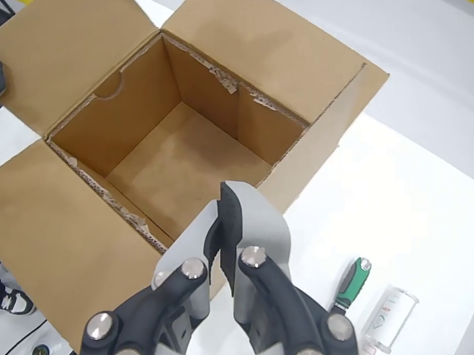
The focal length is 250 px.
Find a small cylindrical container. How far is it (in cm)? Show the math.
Position in the image: (389, 319)
Opposite edges: (372, 348), (404, 290)
Span in the image = √((404 − 372)² + (348 − 290)²) = 66 px
Real span ≈ 9.8 cm
Distance = focal length × real span ÷ span in the image = 250 × 9.8 ÷ 66 = 37.1 cm
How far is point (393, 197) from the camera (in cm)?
44.0
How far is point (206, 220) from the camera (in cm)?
10.8
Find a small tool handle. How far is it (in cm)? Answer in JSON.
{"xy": [353, 278], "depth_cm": 38.3}
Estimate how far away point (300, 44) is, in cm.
32.5
